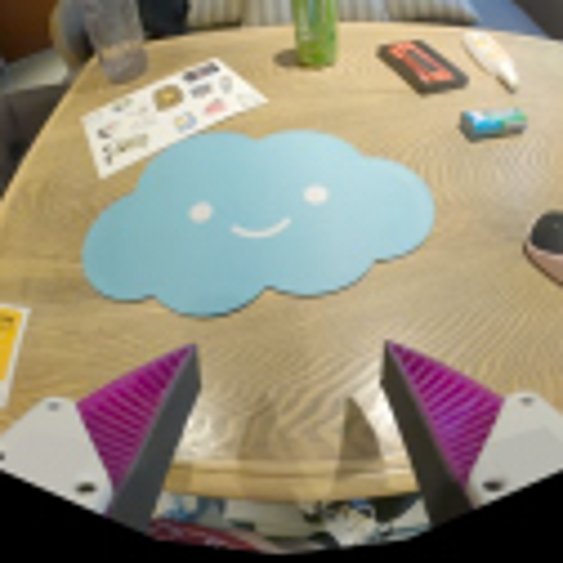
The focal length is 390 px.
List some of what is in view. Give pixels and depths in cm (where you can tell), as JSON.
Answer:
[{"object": "wooden round table", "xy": [453, 194], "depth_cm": 33.4}, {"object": "clear jar", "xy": [105, 11]}, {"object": "green can", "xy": [315, 6], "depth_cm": 38.5}, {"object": "blue cloud-shaped mat", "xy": [256, 225], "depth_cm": 33.4}, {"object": "leaflet", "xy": [172, 113], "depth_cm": 43.8}]

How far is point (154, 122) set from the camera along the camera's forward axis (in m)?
0.430

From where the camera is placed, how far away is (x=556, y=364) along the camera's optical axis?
0.241 meters

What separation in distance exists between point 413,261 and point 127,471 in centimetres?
27.2

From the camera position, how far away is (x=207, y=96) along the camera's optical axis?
0.449 meters

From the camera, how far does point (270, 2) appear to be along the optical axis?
948 mm

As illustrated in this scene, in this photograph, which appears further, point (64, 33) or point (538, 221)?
point (64, 33)

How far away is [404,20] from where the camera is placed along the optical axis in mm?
954

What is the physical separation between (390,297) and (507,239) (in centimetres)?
12.5

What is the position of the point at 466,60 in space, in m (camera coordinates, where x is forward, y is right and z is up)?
(0.459, 0.278, 0.310)

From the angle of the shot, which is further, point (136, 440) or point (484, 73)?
point (484, 73)

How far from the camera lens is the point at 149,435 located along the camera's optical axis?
97 mm

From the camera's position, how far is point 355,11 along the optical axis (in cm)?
94.8

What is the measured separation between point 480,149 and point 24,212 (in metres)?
0.514

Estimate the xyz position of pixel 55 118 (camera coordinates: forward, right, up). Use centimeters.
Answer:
(47.0, -33.7, 22.3)

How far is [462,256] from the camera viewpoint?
0.300 meters

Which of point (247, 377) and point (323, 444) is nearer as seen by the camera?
point (323, 444)

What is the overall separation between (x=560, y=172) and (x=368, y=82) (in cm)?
26.4
